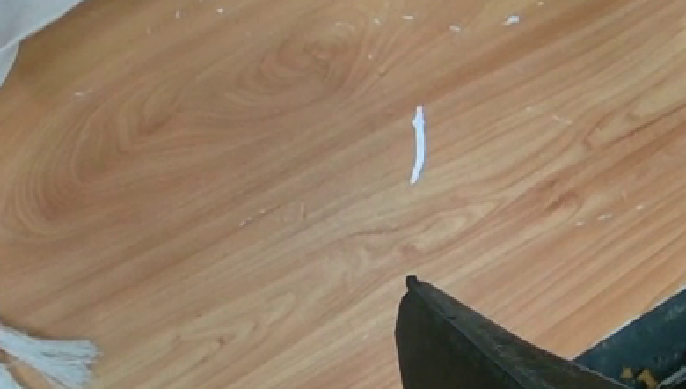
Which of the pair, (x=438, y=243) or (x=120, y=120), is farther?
(x=438, y=243)

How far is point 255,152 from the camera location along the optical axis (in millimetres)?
320

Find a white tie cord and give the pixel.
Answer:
(23, 384)

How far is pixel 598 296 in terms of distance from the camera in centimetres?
34.6

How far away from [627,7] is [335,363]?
0.206 m

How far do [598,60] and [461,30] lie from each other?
6.3cm

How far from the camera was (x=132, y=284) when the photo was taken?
0.300 meters

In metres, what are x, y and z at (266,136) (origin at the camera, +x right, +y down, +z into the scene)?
(-0.033, -0.024, 0.322)

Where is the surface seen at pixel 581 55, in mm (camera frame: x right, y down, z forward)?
(102, -61, 360)

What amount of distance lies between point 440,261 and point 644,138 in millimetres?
108

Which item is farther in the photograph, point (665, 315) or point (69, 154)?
point (665, 315)

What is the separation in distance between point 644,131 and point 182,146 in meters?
0.203

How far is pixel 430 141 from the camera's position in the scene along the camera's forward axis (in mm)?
338

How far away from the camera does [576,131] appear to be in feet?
1.163

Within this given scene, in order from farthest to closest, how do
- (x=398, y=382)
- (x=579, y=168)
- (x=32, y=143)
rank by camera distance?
(x=579, y=168)
(x=398, y=382)
(x=32, y=143)

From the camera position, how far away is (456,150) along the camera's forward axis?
341 millimetres

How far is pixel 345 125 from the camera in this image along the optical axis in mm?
330

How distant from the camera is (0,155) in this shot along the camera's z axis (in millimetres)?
294
